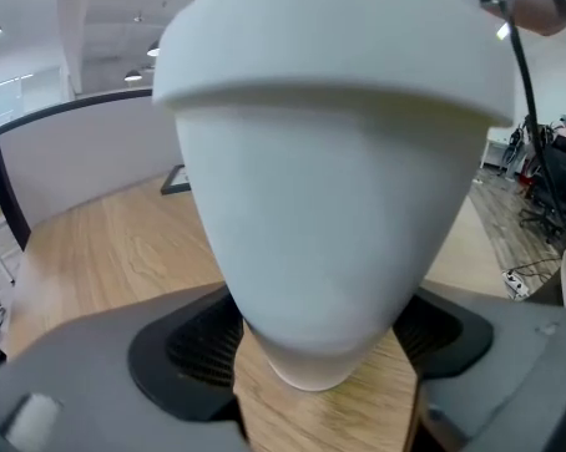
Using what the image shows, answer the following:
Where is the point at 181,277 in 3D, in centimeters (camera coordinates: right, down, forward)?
(-12.0, 6.2, 21.7)

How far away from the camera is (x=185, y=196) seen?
0.397 meters

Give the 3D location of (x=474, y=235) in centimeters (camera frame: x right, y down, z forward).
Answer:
(31.5, 3.2, 22.0)

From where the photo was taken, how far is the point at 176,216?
13.02 inches

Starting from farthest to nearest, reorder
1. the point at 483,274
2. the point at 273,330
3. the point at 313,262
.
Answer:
the point at 483,274 → the point at 273,330 → the point at 313,262

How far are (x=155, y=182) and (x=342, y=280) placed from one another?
0.581 m

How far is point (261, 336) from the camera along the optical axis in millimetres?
74

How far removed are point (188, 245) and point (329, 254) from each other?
0.266 meters

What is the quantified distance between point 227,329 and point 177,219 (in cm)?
29.5

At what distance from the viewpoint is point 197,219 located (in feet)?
1.044

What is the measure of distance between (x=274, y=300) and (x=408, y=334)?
2.35 inches

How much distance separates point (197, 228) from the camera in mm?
296

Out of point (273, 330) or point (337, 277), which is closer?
point (337, 277)

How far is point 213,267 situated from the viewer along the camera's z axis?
0.752ft

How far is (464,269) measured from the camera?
0.580ft

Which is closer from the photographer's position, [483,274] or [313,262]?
[313,262]

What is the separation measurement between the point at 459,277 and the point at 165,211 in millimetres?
482

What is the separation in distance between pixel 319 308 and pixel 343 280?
0.012m

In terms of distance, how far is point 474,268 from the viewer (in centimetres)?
17.3

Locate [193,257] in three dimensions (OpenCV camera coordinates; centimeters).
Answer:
(-11.6, 4.2, 24.4)

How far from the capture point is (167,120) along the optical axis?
480 millimetres

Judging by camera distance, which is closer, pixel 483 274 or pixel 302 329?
pixel 302 329

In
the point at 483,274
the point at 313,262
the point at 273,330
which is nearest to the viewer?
the point at 313,262
